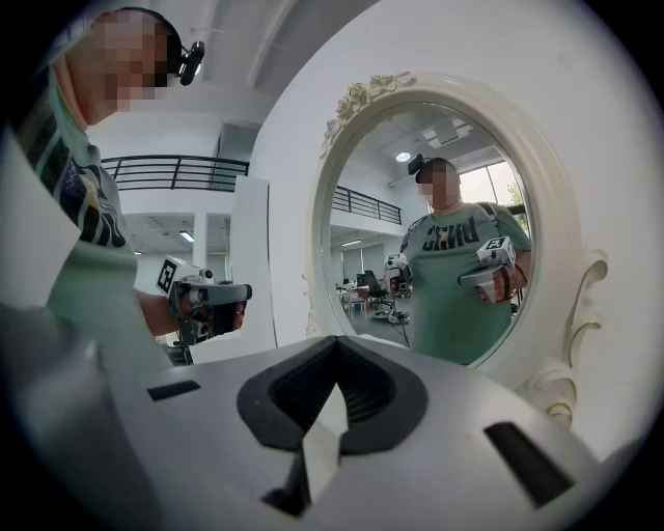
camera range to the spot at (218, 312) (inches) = 9
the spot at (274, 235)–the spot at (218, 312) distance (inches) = 33
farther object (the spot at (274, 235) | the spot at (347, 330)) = spot at (274, 235)
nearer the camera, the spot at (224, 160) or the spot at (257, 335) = spot at (257, 335)
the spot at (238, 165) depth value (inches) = 126
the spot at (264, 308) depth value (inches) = 42
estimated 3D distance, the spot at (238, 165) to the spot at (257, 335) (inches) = 163
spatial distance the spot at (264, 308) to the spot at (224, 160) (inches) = 163
